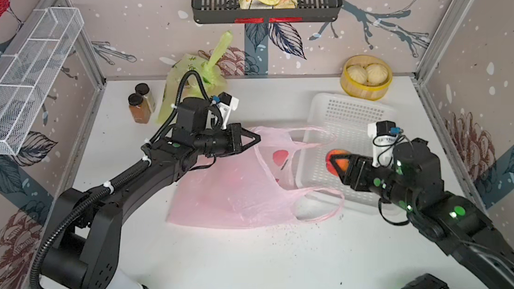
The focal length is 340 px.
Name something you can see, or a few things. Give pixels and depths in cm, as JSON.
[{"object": "brown spice jar", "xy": [140, 110], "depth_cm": 105.8}, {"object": "white wire mesh shelf", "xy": [57, 28], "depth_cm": 94.2}, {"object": "yellow bowl with buns", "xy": [364, 77], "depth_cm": 115.4}]
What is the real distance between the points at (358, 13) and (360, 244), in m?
0.71
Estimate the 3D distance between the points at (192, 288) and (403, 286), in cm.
46.8
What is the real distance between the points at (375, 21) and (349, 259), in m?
0.76
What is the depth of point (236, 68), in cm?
125.8
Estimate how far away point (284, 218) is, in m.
0.81
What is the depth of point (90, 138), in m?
1.07
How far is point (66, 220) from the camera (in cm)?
43.0
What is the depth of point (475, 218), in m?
0.52
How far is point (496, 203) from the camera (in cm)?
92.9
